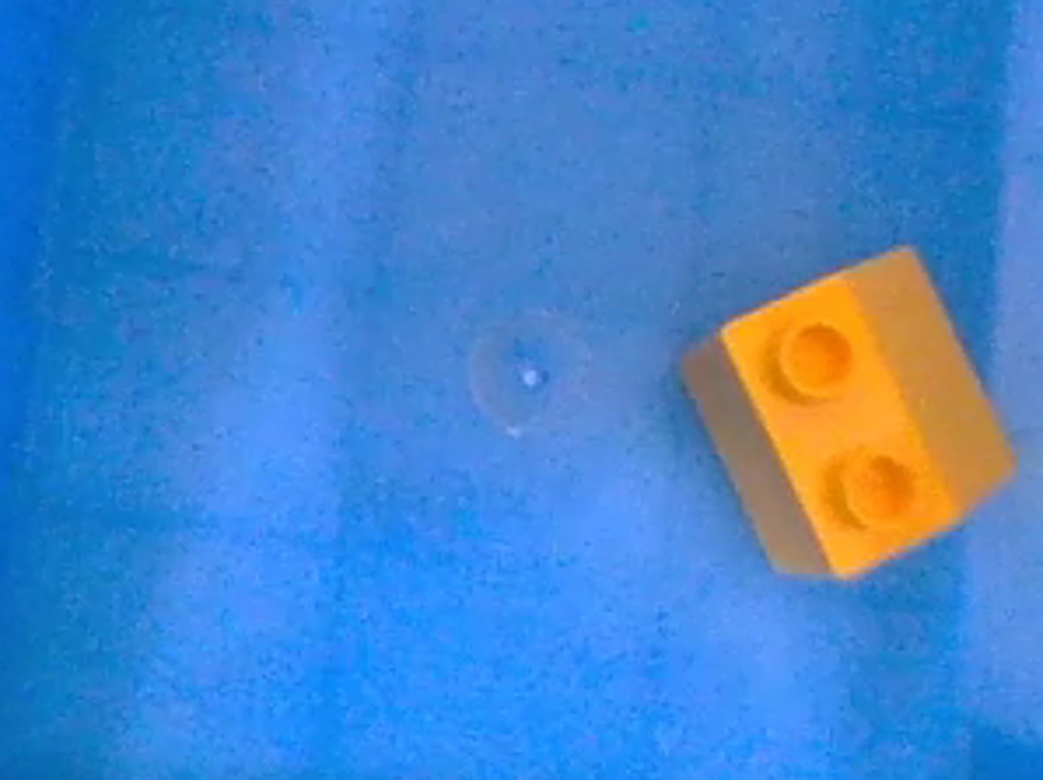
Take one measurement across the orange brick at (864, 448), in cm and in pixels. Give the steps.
Real size: about 3.2 cm
Edge pixels: (788, 294), (914, 548)
Apparent size = sqrt((914 - 788)^2 + (548 - 294)^2) = 284 px
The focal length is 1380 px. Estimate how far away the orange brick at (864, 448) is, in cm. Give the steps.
Distance = focal length * real size / apparent size = 1380 * 3.2 / 284 = 15.5 cm
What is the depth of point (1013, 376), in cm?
17.9
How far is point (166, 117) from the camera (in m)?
0.18
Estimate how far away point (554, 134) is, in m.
0.18
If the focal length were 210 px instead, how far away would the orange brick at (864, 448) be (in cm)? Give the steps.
Distance = focal length * real size / apparent size = 210 * 3.2 / 284 = 2.4 cm
